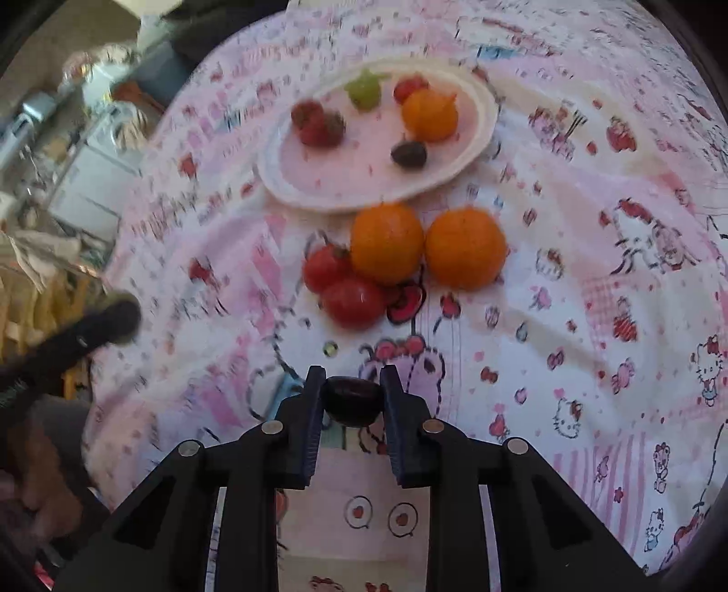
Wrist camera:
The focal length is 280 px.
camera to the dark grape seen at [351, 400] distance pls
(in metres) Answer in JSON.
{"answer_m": 0.107}
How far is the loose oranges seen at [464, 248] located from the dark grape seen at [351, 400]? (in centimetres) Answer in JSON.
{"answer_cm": 8.4}
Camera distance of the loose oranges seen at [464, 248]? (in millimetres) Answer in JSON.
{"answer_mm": 122}
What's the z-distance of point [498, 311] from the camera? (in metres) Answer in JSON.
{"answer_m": 0.128}
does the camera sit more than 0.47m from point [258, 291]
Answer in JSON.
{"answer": false}
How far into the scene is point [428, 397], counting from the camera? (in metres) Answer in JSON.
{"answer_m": 0.125}
